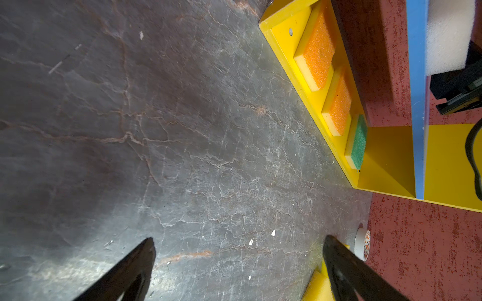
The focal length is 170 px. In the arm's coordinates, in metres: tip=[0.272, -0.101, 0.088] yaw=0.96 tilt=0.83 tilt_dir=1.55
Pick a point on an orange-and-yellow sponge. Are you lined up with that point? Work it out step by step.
Orange-and-yellow sponge: at (335, 112)
Going straight down, the gripper lands at: (177, 206)
Offset right in the picture ≈ 0.281 m
Offset up in the picture ≈ 0.105 m
Picture right, in the arm's axes = (cos(yaw), sin(yaw)) = (cos(0.96), sin(0.96)) = (0.574, 0.819)
Picture up, in the arm's axes = (-sin(yaw), cos(yaw)) = (-0.819, 0.574)
Move = offset right × picture right + offset up × picture up = 0.281 × (0.574, 0.819) + 0.105 × (-0.819, 0.574) = (0.075, 0.290) m
Goal = tip + move = (0.272, -0.101) + (0.075, 0.290) = (0.347, 0.189) m
Length of the move = √(0.075² + 0.290²) = 0.300 m
Lined up (within 0.02 m)? 0.300 ≥ 0.02, so no
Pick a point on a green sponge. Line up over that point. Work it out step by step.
Green sponge: at (357, 135)
Going straight down, the gripper lands at: (177, 206)
Offset right in the picture ≈ 0.430 m
Offset up in the picture ≈ 0.069 m
Picture right, in the arm's axes = (cos(yaw), sin(yaw)) = (cos(0.96), sin(0.96)) = (0.574, 0.819)
Picture up, in the arm's axes = (-sin(yaw), cos(yaw)) = (-0.819, 0.574)
Move = offset right × picture right + offset up × picture up = 0.430 × (0.574, 0.819) + 0.069 × (-0.819, 0.574) = (0.190, 0.392) m
Goal = tip + move = (0.272, -0.101) + (0.190, 0.392) = (0.462, 0.291) m
Length of the move = √(0.190² + 0.392²) = 0.436 m
Lined up before moving (within 0.02 m)? 0.436 ≥ 0.02, so no
